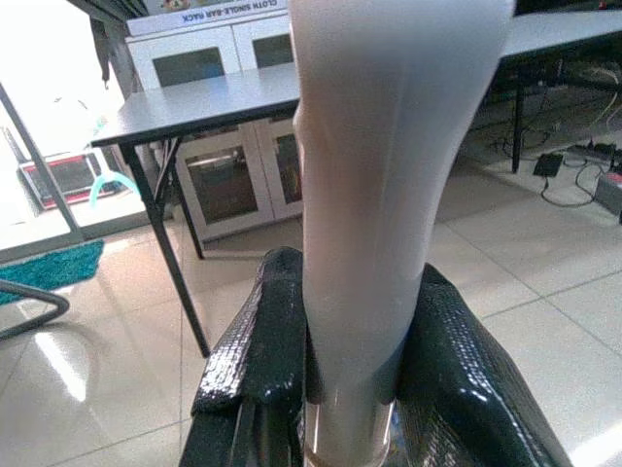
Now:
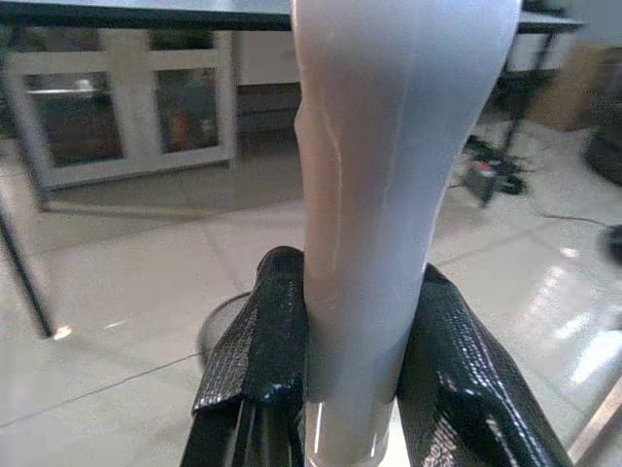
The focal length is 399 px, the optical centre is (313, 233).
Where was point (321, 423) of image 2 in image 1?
moved
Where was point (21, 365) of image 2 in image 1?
[188, 379]
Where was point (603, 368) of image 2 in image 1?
out of view
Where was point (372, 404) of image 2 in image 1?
on the gripper
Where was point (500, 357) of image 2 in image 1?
on the gripper
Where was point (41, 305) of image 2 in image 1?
[199, 332]
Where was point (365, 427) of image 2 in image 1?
on the gripper
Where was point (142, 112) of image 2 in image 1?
[268, 171]
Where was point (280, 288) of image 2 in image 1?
on the gripper
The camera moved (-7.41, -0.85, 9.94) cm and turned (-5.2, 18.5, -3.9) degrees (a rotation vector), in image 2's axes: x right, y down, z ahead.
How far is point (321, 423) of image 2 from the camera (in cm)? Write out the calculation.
In image 1: it moved, so can't triangulate
Estimated depth ≈ 8.3 cm
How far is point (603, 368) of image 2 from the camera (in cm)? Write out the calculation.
In image 1: out of view, so can't triangulate
Estimated depth ≈ 91.3 cm
